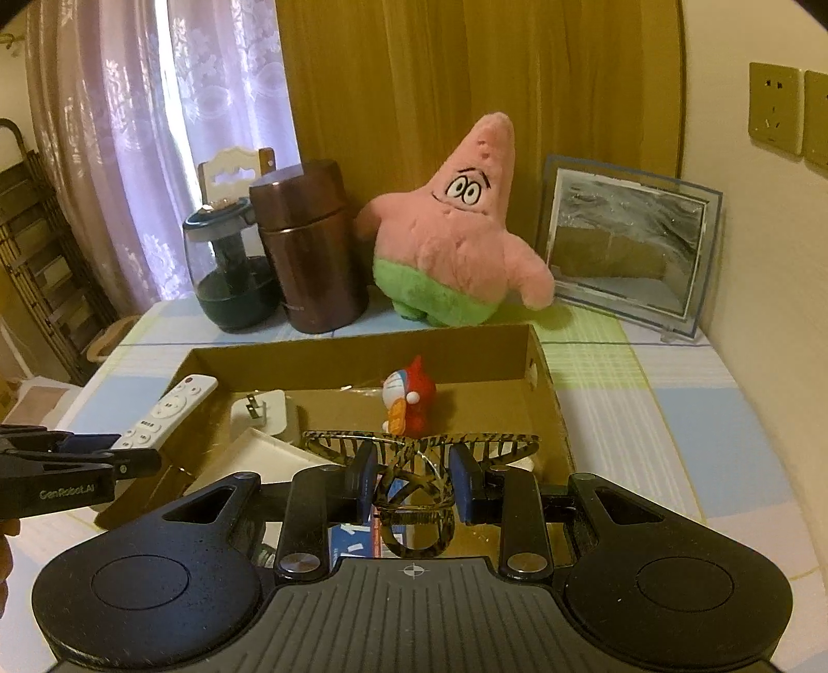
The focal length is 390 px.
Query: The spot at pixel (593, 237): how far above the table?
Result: It's 86 mm up.
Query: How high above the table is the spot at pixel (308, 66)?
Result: Its height is 310 mm.
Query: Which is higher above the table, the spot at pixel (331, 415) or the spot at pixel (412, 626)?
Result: It's the spot at pixel (412, 626).
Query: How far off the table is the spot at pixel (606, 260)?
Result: It's 64 mm up.
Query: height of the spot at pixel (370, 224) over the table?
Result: Its height is 104 mm.
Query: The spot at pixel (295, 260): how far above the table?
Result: Its height is 90 mm.
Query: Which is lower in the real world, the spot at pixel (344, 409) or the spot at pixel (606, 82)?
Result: The spot at pixel (344, 409) is lower.
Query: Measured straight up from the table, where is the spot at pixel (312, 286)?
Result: It's 56 mm up.
